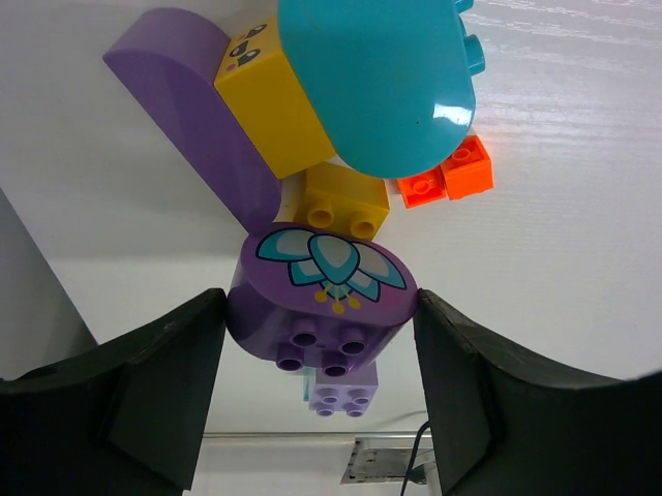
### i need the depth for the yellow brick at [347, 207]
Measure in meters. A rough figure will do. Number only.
0.15

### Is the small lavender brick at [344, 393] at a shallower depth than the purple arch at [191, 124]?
nope

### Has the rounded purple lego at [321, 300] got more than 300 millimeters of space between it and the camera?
nope

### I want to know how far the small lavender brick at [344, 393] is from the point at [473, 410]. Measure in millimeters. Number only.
129

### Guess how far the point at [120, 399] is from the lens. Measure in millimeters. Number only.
78

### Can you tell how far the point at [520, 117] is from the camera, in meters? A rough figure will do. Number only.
0.14

